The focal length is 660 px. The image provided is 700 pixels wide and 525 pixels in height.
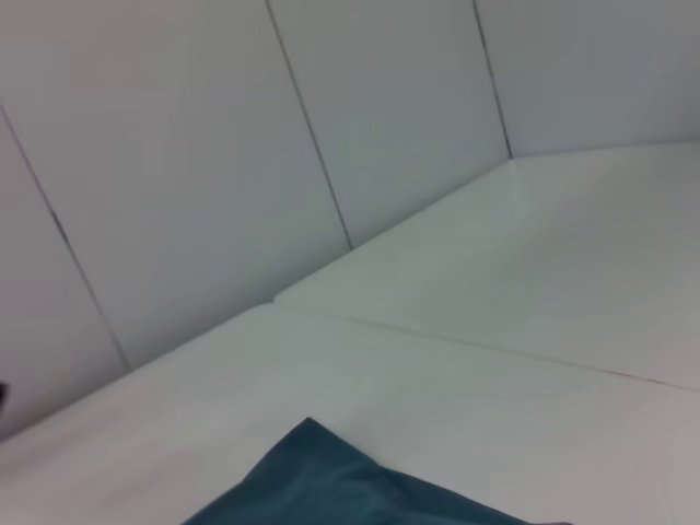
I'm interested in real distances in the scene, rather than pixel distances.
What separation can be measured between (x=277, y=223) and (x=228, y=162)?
119 mm

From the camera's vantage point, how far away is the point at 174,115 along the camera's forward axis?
928 millimetres

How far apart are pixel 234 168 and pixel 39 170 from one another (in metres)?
0.26

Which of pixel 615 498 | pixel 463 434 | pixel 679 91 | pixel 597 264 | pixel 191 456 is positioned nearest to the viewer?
pixel 615 498

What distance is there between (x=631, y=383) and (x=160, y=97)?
70.5 cm

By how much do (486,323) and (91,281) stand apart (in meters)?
0.53

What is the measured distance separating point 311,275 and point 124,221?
0.930ft

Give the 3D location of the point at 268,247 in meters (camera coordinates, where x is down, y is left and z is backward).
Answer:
(-0.028, 0.135, -1.018)

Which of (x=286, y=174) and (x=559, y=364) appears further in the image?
(x=286, y=174)

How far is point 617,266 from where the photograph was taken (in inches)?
27.89

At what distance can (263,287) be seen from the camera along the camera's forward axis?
1.02m

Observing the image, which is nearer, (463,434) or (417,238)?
(463,434)

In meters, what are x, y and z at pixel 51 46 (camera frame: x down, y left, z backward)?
(-0.277, 0.384, -0.844)

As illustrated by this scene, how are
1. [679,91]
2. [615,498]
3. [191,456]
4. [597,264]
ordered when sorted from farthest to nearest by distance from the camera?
[679,91] > [597,264] > [191,456] > [615,498]

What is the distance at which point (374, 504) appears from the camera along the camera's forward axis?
0.45 m

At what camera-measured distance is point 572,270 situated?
2.414ft

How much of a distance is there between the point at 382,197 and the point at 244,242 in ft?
0.84

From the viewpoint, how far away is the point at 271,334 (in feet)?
2.77

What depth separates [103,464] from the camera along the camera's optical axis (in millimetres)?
659

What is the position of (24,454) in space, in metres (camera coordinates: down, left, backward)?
(0.212, 0.372, -0.749)

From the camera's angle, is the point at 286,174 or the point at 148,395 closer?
the point at 148,395

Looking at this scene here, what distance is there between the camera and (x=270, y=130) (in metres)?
1.00

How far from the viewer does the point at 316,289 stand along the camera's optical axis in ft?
3.14
